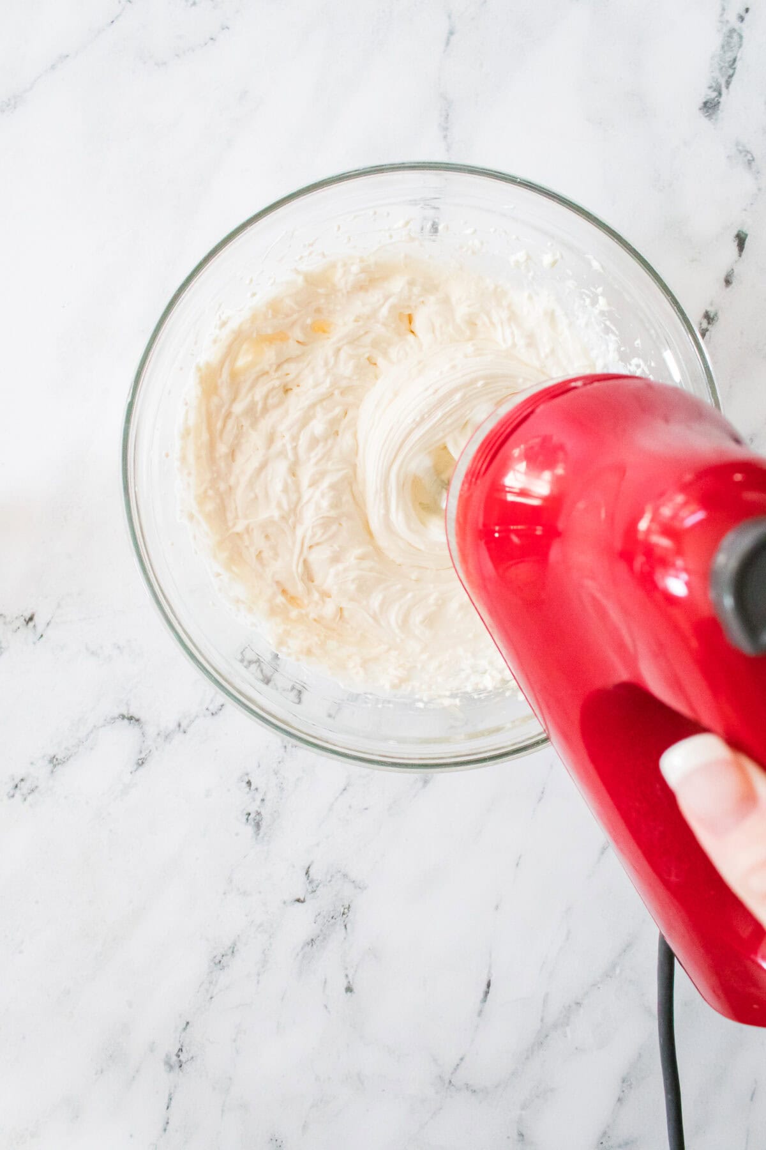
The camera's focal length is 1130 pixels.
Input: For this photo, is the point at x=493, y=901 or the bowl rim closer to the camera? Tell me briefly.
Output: It looks like the bowl rim is nearer.
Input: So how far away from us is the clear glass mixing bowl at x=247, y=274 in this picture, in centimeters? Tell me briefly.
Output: I'd say 48.1cm.
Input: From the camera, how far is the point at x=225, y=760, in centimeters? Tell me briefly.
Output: Somewhere near 52.4cm.
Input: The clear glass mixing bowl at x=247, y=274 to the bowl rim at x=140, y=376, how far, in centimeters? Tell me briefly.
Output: The distance is about 6.6cm.
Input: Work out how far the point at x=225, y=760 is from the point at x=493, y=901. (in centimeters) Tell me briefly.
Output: 14.3cm or so.
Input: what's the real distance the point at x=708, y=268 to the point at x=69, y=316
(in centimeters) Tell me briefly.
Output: They're about 29.5cm apart.
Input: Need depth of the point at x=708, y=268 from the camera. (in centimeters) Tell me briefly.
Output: 51.9cm from the camera.
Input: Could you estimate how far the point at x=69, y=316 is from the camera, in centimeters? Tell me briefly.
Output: Depth: 51.9cm.
